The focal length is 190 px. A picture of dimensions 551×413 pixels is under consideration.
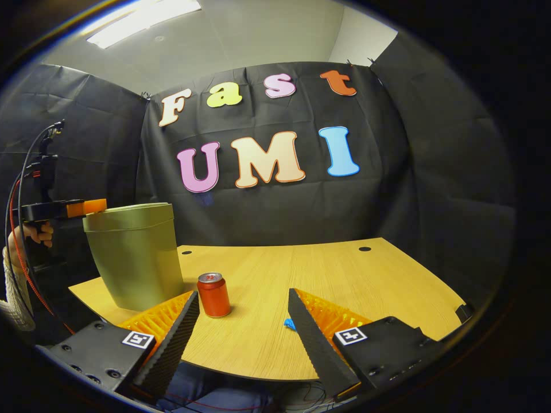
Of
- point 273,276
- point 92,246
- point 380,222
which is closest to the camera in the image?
point 92,246

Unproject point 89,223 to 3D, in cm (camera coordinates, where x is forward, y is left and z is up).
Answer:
(24.4, 37.5, -2.8)

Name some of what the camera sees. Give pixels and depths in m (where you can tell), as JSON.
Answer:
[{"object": "pop can", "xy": [213, 295], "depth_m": 0.294}, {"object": "wooden desktop", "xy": [334, 275], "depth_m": 0.481}, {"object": "bright strip", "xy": [142, 22]}, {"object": "bin", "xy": [136, 258], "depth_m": 0.283}]

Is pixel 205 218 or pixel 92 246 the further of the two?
pixel 205 218

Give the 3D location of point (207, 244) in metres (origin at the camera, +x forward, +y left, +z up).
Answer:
(1.005, 0.383, -0.244)

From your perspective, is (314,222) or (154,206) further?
(314,222)

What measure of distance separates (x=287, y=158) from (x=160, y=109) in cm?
98.6

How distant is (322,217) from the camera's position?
2.880ft

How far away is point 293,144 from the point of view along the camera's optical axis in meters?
0.899

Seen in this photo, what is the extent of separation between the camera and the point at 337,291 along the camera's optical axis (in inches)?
15.36

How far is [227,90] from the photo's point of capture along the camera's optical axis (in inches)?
36.85

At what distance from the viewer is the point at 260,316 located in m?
0.315

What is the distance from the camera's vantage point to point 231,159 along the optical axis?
37.62 inches

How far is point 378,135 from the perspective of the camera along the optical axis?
0.789 m

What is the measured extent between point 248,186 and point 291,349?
83.6cm

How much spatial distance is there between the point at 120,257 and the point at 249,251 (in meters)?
0.578

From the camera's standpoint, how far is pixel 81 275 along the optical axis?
0.540 m

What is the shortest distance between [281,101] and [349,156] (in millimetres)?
490
